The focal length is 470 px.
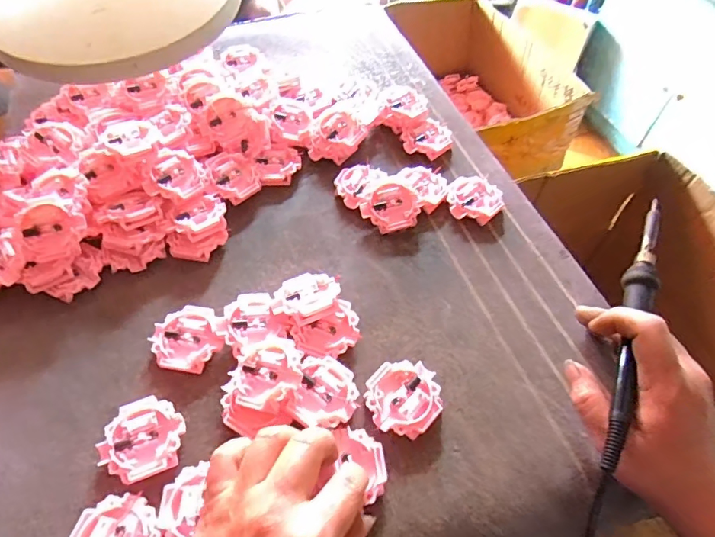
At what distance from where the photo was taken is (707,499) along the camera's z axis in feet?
0.922

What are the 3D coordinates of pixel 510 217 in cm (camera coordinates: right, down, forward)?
(14.8, -5.0, 45.8)

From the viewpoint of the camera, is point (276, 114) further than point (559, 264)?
Yes

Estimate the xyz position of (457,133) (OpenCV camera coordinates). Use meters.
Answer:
(0.112, -0.150, 0.528)

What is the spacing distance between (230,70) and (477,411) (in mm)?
469

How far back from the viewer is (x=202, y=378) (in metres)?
0.359

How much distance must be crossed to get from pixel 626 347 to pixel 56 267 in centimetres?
44.1

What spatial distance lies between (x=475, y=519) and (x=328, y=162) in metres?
0.354

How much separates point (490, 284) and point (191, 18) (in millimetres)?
304

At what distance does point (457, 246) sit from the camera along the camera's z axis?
43.6 cm

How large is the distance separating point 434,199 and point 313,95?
0.675 feet

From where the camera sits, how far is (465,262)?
42.6 cm

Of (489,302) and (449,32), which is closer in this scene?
(489,302)

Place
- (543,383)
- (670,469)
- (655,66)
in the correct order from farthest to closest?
(655,66) → (543,383) → (670,469)

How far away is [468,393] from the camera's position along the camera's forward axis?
1.164ft

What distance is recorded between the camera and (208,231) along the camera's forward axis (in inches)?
16.54

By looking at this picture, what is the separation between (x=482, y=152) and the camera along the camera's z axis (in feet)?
1.682

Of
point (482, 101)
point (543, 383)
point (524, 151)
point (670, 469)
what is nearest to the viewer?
point (670, 469)

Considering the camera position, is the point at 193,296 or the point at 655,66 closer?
the point at 193,296

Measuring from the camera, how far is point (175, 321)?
0.373m

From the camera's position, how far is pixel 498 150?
0.860 m

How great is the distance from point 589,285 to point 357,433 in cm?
24.0

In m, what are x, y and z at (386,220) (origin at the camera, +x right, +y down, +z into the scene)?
(0.026, -0.045, 0.435)
